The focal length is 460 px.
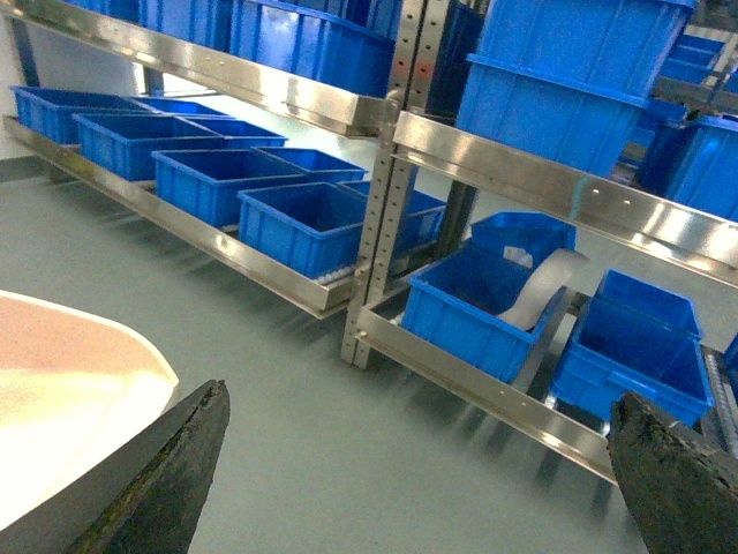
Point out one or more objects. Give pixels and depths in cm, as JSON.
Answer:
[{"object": "curled grey strip", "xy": [542, 283], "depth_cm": 151.7}]

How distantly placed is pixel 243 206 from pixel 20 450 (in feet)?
4.588

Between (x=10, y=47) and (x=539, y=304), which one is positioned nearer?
(x=539, y=304)

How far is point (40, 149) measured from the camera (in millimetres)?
2113

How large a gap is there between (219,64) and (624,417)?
57.68 inches

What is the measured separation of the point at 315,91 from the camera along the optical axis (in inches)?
45.48

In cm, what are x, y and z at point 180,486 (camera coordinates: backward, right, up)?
(-7.9, -3.4, -3.4)

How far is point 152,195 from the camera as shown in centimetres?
176.0

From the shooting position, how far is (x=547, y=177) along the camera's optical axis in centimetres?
92.7

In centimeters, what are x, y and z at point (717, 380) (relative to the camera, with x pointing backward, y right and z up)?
(-156.4, 115.6, -31.7)

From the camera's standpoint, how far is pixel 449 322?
1236mm

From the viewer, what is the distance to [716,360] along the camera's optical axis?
1.705m

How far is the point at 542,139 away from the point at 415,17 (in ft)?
1.439

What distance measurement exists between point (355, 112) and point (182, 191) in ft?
2.862

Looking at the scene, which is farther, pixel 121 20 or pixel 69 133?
pixel 69 133

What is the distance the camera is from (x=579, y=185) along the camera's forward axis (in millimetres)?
901

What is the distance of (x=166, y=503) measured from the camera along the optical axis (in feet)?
0.247

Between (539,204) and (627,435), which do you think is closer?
(627,435)
